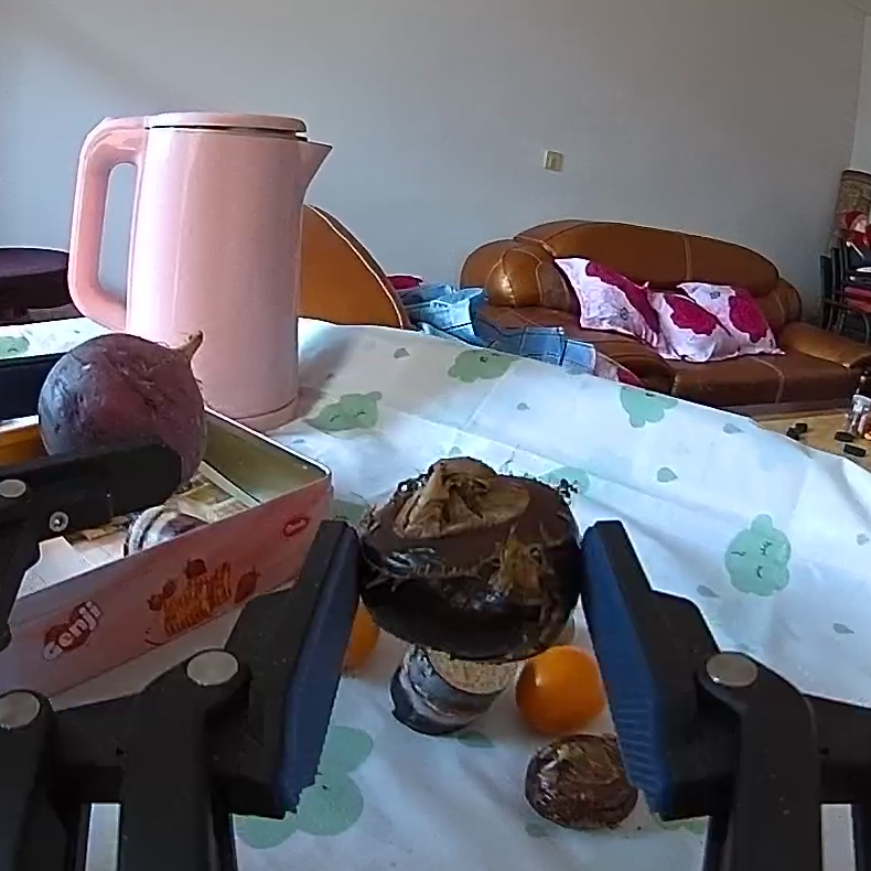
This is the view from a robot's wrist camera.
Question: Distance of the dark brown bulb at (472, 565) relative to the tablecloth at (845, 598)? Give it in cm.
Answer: 33.9 cm.

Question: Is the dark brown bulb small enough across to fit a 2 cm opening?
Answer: No.

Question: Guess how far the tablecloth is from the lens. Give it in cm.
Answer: 33.9 cm.

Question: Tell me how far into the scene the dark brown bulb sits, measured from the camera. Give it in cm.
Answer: 10.8 cm.

